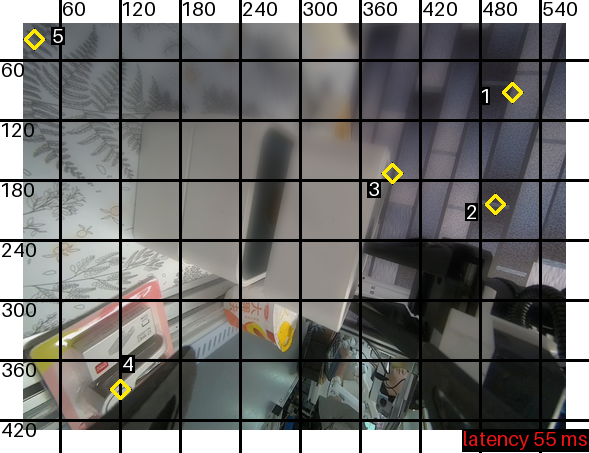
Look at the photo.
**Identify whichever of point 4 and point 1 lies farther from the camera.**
point 1

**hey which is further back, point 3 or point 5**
point 3

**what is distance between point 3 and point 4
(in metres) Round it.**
0.81

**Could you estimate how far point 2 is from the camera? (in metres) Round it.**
0.66

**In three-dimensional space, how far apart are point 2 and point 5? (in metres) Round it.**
0.92

